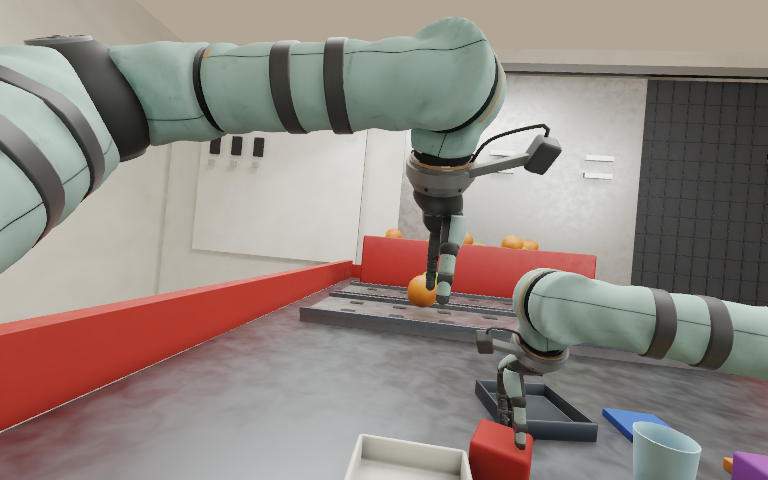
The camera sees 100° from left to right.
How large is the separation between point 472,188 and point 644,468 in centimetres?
303.4

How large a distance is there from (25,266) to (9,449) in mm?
3004

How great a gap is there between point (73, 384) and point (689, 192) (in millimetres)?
4286

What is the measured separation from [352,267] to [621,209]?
8.711 ft

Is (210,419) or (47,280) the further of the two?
(47,280)

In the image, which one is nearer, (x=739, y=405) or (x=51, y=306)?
(x=739, y=405)

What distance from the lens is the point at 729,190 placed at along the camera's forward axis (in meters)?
3.011

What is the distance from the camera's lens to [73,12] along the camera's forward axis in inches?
101.28

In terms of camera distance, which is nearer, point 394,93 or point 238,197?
point 394,93

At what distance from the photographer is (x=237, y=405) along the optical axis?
53.2 cm

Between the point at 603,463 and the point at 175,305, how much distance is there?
2.714ft

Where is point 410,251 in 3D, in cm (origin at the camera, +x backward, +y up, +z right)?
(-175.6, -6.3, 14.4)

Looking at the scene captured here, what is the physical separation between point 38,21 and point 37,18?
0.060ft

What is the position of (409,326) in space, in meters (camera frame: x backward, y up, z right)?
(-1.020, -0.274, 0.081)

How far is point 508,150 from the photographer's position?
3.236m

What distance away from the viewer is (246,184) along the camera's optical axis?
3469 mm

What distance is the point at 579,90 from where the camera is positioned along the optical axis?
3165 millimetres

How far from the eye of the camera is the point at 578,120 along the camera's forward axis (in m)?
3.162

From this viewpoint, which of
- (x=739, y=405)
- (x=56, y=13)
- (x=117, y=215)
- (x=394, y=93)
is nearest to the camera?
(x=394, y=93)

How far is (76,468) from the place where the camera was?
1.213 ft

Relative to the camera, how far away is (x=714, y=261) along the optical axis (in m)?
3.015

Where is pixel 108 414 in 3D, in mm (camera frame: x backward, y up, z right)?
(-477, -258, -408)

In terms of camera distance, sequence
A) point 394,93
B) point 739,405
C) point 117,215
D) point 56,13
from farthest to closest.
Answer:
point 117,215, point 56,13, point 739,405, point 394,93
